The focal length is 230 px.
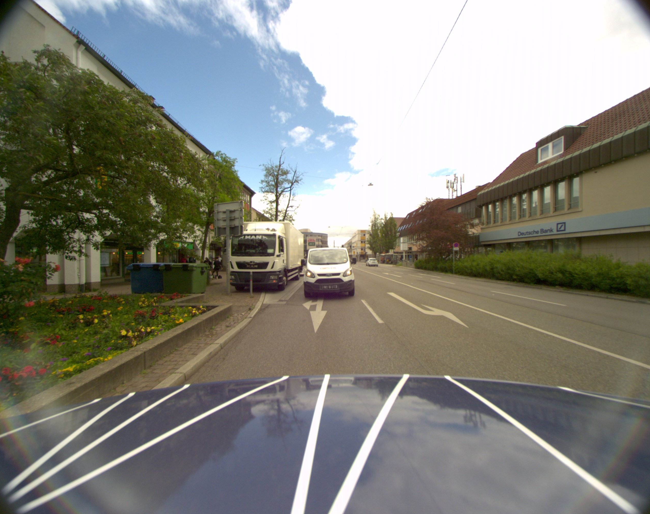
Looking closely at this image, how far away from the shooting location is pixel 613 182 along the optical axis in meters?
13.3

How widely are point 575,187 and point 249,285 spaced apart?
862 inches

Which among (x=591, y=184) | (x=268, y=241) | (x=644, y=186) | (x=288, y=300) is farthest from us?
(x=591, y=184)

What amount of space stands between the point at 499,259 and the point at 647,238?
6779mm

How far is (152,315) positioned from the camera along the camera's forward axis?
567 centimetres

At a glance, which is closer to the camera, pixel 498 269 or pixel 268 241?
pixel 268 241

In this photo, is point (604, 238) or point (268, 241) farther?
point (604, 238)

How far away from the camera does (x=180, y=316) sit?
18.2 ft

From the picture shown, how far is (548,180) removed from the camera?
55.6 feet

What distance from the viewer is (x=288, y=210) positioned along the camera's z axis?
103 ft

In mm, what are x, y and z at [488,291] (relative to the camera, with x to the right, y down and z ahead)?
(7781, 1625, 11024)

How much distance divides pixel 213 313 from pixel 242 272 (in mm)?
4378

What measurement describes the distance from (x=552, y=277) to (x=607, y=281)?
6.69 ft

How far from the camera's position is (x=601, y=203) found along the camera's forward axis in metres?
13.9

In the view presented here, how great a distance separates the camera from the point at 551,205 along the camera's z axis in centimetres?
1728

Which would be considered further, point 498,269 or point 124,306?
point 498,269

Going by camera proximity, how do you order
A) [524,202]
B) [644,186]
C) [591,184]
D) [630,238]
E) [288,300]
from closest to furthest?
[288,300] → [644,186] → [630,238] → [591,184] → [524,202]

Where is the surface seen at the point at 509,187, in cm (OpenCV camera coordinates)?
(1630, -608, 2048)

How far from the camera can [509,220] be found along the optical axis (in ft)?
68.6

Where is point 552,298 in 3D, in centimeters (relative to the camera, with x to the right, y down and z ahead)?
(904, 164, 917)

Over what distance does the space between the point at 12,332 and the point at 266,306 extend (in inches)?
212

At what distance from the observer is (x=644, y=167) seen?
11951 millimetres

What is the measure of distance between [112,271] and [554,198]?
32112 millimetres
